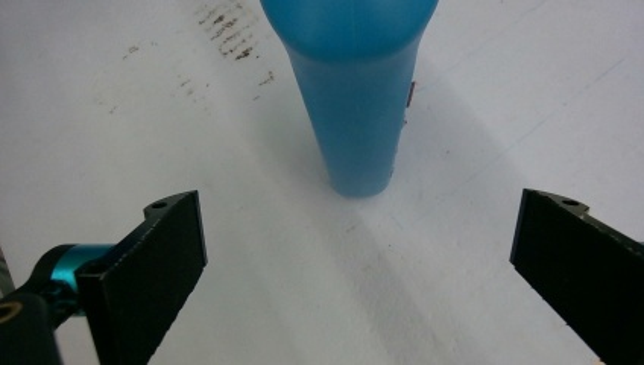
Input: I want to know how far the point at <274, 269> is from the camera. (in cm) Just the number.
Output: 22.4
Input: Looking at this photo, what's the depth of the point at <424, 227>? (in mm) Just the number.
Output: 222
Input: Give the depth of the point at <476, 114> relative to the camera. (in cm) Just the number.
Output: 24.0
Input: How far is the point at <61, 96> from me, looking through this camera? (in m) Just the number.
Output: 0.284
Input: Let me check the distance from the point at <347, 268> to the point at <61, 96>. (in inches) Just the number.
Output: 11.1
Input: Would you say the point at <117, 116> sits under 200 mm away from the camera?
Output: no
